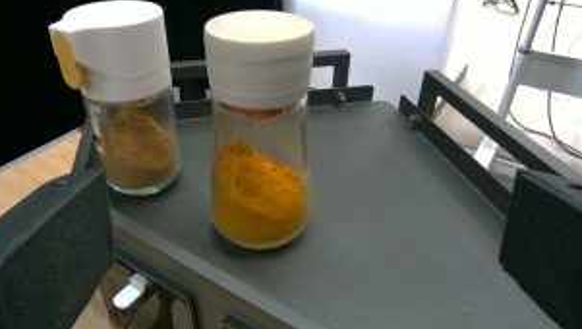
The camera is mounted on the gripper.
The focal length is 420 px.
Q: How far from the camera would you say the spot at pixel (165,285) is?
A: 23.6cm
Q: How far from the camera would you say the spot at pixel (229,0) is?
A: 149.5cm
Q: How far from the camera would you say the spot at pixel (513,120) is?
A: 203.0cm
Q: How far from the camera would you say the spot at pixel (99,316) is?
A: 33.9cm
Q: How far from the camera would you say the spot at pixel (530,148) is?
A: 26.5cm
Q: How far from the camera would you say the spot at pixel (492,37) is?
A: 316.4cm
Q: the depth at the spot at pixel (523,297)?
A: 23.4cm
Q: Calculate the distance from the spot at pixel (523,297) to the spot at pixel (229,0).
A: 146.5cm
